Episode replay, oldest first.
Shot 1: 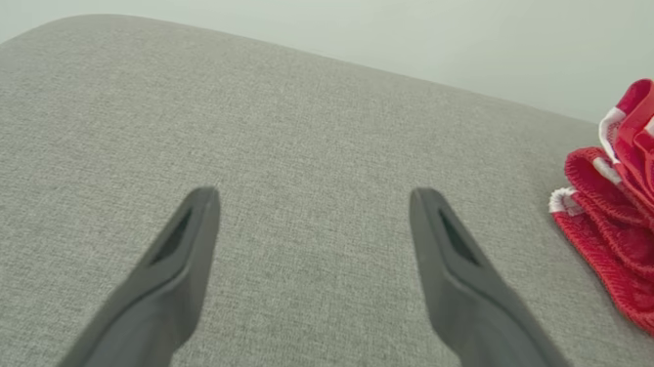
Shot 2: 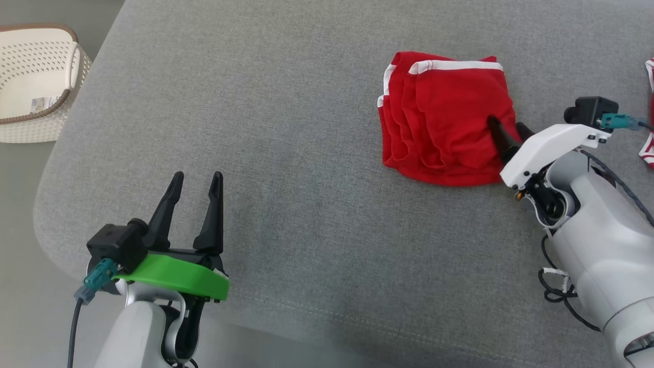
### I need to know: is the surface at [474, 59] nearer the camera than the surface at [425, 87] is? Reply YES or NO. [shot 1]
NO

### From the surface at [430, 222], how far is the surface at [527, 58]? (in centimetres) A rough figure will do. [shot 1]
54

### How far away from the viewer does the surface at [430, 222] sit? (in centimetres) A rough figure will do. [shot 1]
10

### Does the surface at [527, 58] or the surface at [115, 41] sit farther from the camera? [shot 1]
surface at [527, 58]

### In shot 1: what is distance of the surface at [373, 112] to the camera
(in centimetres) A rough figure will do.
35

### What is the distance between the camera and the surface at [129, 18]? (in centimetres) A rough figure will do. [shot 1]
41

